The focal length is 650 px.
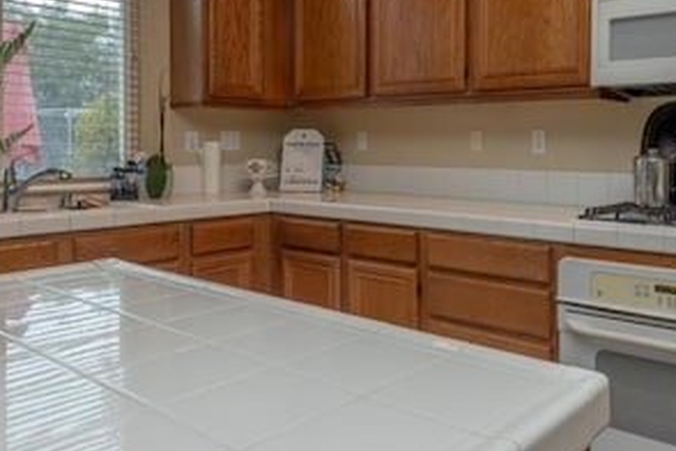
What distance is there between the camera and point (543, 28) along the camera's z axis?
2378mm

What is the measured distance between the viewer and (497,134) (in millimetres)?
2948

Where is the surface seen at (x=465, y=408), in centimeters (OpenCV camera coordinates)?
(14, 20, 72)

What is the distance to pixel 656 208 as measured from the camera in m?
2.05

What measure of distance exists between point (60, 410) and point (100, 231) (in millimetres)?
2017

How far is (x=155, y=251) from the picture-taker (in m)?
2.88

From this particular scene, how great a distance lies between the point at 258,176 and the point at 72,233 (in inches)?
41.8

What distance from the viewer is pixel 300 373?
87cm

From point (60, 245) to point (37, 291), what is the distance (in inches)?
51.7

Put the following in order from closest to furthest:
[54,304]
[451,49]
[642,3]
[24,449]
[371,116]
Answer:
1. [24,449]
2. [54,304]
3. [642,3]
4. [451,49]
5. [371,116]

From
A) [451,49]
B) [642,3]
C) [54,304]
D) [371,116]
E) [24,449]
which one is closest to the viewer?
[24,449]

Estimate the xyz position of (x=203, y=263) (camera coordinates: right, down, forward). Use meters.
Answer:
(-0.53, 0.14, 3.02)

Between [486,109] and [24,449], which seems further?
[486,109]

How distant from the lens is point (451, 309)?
2.45 m

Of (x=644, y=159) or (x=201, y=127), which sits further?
(x=201, y=127)

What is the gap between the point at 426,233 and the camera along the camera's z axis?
2.53 meters

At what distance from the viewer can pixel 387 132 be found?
348 centimetres

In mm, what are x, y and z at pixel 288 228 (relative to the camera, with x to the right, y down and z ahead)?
(-195, 3, 3156)

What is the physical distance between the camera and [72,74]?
10.7 feet

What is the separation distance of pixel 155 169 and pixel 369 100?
103cm

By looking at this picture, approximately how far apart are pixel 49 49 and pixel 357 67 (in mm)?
1328

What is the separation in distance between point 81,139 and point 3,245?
2.91 ft

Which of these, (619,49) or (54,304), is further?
(619,49)
